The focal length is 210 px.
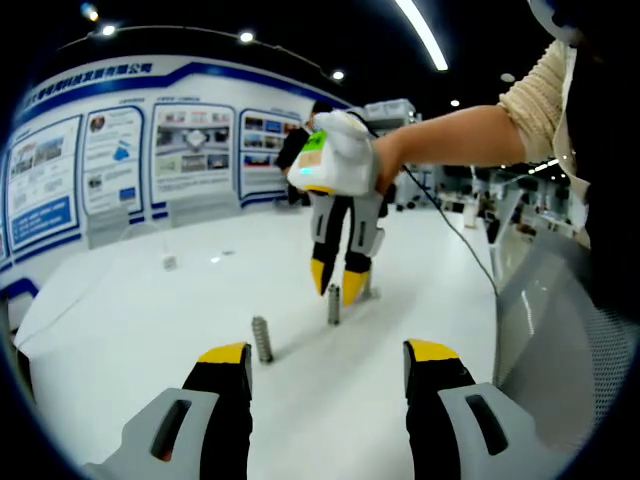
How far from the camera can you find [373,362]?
7.76 inches

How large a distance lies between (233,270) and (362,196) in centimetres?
33.2

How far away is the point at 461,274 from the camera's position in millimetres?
393

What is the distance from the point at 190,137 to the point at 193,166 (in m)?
0.311

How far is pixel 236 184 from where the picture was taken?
2173 mm

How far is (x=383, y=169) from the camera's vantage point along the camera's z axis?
21.3 centimetres

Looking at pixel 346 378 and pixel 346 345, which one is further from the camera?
pixel 346 345

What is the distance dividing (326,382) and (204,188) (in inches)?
88.16

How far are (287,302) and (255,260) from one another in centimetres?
20.2

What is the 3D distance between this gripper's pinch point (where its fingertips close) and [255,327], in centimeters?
9.3

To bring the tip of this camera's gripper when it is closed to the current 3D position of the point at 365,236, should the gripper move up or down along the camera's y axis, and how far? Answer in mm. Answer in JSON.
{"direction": "up", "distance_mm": 67}

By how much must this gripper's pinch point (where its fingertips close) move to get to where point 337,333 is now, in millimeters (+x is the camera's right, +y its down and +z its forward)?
(14, 52, 131)

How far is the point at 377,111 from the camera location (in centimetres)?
230.0

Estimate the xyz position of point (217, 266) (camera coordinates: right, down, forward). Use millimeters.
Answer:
(-240, 50, 439)

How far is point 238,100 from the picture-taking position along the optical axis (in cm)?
186.2

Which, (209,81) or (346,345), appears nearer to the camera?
(346,345)

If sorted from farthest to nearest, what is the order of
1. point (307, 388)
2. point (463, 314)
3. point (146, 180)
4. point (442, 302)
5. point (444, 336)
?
point (146, 180), point (442, 302), point (463, 314), point (444, 336), point (307, 388)

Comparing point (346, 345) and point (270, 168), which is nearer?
point (346, 345)

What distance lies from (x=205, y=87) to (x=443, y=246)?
2507 mm

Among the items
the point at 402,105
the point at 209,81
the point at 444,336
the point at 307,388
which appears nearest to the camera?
the point at 307,388

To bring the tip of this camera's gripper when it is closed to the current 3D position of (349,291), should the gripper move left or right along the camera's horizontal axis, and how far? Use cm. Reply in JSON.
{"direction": "right", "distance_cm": 2.6}

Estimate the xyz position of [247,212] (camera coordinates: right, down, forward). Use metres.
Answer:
(-0.887, -0.377, 2.362)

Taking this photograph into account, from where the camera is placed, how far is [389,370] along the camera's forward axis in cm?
18.3

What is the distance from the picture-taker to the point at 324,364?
0.197m

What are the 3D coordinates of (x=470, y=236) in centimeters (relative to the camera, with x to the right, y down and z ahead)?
(60.1, -3.3, 71.6)

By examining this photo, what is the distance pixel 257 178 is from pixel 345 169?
2.439 meters

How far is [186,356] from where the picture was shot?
182 millimetres
